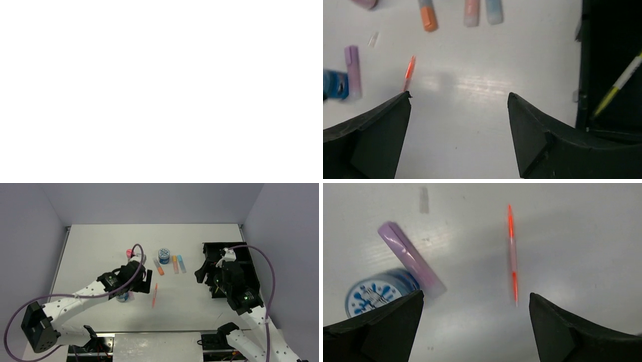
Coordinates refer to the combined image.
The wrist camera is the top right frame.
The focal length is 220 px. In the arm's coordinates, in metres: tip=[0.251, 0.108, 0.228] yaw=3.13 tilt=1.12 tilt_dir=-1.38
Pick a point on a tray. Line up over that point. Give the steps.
Tray: at (611, 21)
Spot straight below the gripper: (516, 108)
Gap right in the picture ≈ 0.139 m
Gap up in the picture ≈ 0.119 m
Picture right, in the arm's axes = (cos(yaw), sin(yaw)) = (cos(3.13), sin(3.13)) = (-1.000, 0.012)
Picture up, in the arm's axes = (-sin(yaw), cos(yaw)) = (-0.012, -1.000)
Move = gap right × picture right + gap up × picture up = 0.139 × (-1.000, 0.012) + 0.119 × (-0.012, -1.000) = (-0.140, -0.117) m
Goal = tip + move = (0.251, 0.108) + (-0.140, -0.117) = (0.111, -0.009) m
Length of the move = √((-0.140)² + (-0.117)²) = 0.182 m
Lined up to begin with (within 0.02 m)? 0.182 ≥ 0.02, so no
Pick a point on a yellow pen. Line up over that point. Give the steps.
Yellow pen: at (619, 83)
Spot straight below the gripper: (516, 108)
Gap right in the picture ≈ 0.136 m
Gap up in the picture ≈ 0.030 m
Picture right, in the arm's axes = (cos(yaw), sin(yaw)) = (cos(3.13), sin(3.13)) = (-1.000, 0.012)
Picture up, in the arm's axes = (-sin(yaw), cos(yaw)) = (-0.012, -1.000)
Move = gap right × picture right + gap up × picture up = 0.136 × (-1.000, 0.012) + 0.030 × (-0.012, -1.000) = (-0.136, -0.028) m
Goal = tip + move = (0.251, 0.108) + (-0.136, -0.028) = (0.115, 0.080) m
Length of the move = √((-0.136)² + (-0.028)²) = 0.139 m
Lined up to begin with (within 0.02 m)? 0.139 ≥ 0.02, so no
